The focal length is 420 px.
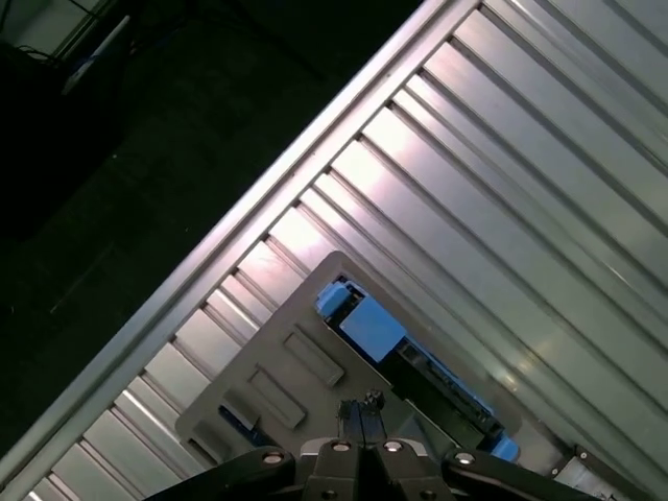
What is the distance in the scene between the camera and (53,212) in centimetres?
118.1

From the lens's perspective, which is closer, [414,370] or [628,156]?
[414,370]

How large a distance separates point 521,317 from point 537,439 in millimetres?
105

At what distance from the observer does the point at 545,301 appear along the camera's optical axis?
1.165ft

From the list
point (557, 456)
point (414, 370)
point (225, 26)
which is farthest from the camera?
point (225, 26)

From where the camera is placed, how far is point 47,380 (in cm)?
116.7

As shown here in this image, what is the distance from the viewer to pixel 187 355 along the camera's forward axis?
1.171ft

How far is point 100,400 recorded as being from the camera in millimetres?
354

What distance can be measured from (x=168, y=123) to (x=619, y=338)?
119.1cm

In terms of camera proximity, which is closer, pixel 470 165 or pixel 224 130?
pixel 470 165

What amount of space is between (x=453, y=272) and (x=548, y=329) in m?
0.10

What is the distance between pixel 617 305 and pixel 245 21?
1122 mm

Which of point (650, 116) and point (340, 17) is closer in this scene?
point (650, 116)

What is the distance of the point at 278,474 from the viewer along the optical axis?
10.8cm

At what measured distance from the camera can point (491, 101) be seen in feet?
1.18

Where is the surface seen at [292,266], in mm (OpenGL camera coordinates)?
(-34, -9, -358)

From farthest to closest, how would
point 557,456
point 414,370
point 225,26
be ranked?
1. point 225,26
2. point 557,456
3. point 414,370

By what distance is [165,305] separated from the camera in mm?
357

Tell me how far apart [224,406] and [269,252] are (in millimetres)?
130

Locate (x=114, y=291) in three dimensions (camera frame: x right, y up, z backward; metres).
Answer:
(-0.620, -0.101, -1.168)

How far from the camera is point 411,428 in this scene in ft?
1.12

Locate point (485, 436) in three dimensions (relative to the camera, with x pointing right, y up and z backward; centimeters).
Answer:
(7.4, -8.7, -19.9)

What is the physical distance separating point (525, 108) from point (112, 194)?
114.8 centimetres
